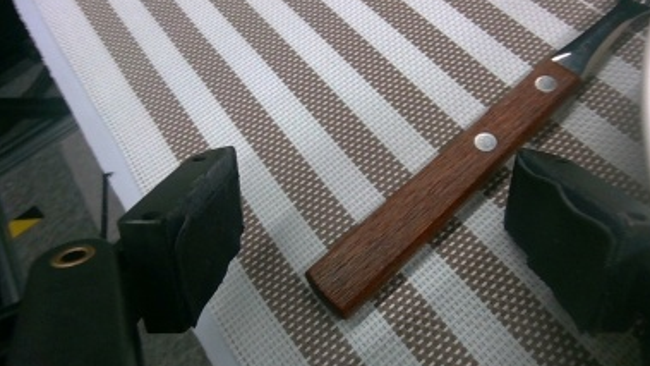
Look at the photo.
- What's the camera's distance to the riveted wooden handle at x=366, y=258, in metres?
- 0.095 m.
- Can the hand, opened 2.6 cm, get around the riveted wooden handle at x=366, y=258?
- Yes.
